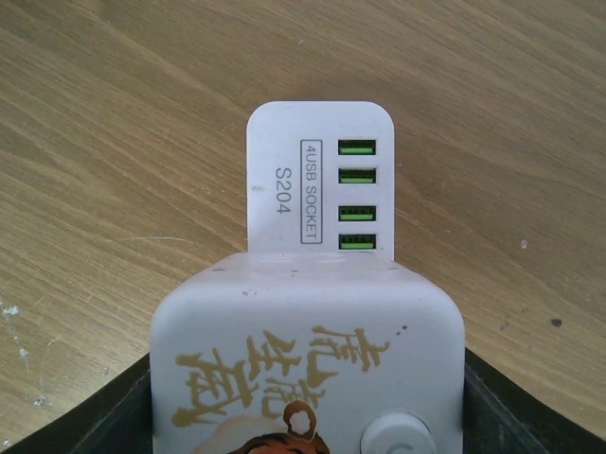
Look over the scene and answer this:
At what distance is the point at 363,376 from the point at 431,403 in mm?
13

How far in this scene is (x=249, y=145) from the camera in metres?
0.111

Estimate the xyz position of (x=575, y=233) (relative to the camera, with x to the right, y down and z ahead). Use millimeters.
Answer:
(108, 2, 146)

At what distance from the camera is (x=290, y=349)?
6.3cm

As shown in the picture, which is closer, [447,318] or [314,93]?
[447,318]

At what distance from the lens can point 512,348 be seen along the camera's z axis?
14.8cm

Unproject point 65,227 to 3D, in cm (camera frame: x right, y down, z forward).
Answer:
(-9.3, 0.0, 14.3)

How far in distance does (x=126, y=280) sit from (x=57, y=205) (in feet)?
0.129

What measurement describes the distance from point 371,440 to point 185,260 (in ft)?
0.339

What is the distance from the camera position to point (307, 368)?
63 mm

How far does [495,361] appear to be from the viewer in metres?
0.149

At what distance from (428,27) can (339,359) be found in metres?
0.132

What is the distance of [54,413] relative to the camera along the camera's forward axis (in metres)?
0.147

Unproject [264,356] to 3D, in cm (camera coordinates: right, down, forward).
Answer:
(-0.7, 2.2, 6.3)

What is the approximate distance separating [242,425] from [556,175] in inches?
5.79

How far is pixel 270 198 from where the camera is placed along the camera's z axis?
4.38 inches

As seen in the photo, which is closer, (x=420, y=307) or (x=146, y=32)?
(x=420, y=307)

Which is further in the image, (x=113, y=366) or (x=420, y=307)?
(x=113, y=366)

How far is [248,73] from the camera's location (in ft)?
0.460

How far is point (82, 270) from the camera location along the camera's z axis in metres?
0.144

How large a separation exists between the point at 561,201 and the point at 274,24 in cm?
13.2
